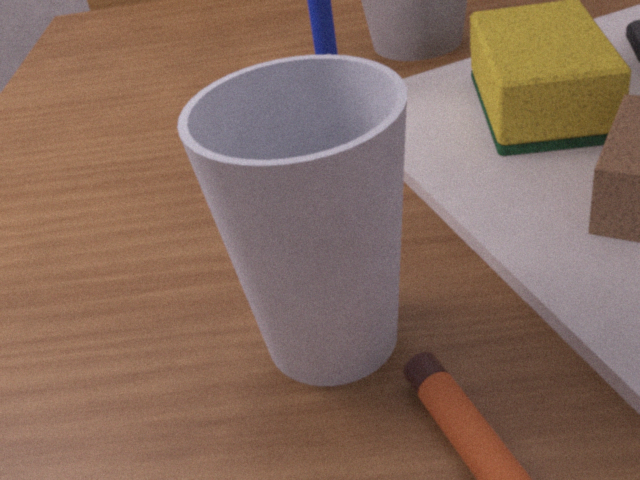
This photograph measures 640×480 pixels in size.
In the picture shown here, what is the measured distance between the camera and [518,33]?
1.301 feet

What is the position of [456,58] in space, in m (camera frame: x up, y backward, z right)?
(0.119, -0.496, 0.090)

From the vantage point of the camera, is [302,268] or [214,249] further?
[214,249]

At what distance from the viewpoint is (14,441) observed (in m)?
0.28

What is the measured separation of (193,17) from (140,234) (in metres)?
0.31

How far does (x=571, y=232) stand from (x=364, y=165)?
0.14 meters

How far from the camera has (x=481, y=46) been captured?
39.7 centimetres

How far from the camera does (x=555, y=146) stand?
14.72 inches

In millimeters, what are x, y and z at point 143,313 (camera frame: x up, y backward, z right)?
(-32, -333, -78)

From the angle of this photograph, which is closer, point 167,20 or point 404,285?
point 404,285

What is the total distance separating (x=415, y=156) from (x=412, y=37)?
13.3 centimetres

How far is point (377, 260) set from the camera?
0.824 ft

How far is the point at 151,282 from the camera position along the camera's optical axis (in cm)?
35.0

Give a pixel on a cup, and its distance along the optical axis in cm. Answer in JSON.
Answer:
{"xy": [309, 208], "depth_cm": 22.4}

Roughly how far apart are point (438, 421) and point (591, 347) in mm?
64

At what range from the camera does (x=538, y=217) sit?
0.34 m

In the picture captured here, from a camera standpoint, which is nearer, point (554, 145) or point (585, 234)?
point (585, 234)

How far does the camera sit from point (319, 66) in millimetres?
269
